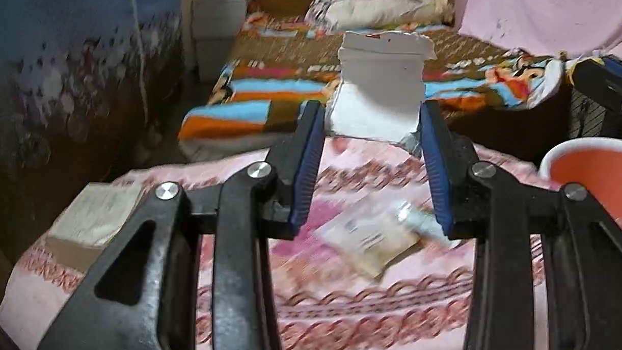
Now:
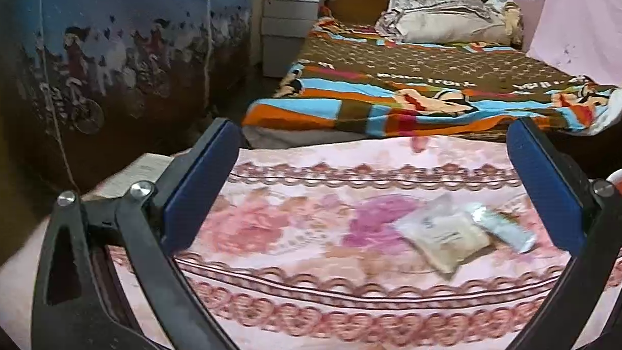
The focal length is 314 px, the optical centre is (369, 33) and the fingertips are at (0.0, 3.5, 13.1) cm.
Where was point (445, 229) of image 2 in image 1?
[369, 231]
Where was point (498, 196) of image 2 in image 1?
[424, 191]
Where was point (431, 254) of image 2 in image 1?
[357, 258]
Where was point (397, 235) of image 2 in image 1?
[321, 242]
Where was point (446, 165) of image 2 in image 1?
[368, 163]
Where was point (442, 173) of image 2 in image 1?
[365, 173]
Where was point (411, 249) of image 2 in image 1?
[337, 255]
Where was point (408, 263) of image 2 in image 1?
[335, 269]
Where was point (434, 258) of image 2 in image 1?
[360, 262]
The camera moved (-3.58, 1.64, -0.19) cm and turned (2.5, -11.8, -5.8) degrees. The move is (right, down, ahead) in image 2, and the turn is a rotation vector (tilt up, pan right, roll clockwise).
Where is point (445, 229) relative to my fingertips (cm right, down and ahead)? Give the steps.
In image 1: (369, 231)
Lens distortion: too large to triangulate
Depth by eye ≈ 22.2 cm
Right of the camera ≈ 6.5 cm
Down from the camera ≈ 16.5 cm
From the fingertips = (right, down, depth) − fingertips = (6.5, 16.5, 22.2) − (0.0, 3.5, 13.1) = (6.5, 13.0, 9.1) cm
Between the fingers? no
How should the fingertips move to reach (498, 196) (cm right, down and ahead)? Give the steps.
In image 1: (424, 191)
Lens distortion: too large to triangulate
Depth by eye ≈ 27.5 cm
Right of the camera ≈ 13.5 cm
Down from the camera ≈ 17.0 cm
From the fingertips = (right, down, depth) − fingertips = (13.5, 17.0, 27.5) − (0.0, 3.5, 13.1) = (13.5, 13.5, 14.4) cm
Between the fingers? no
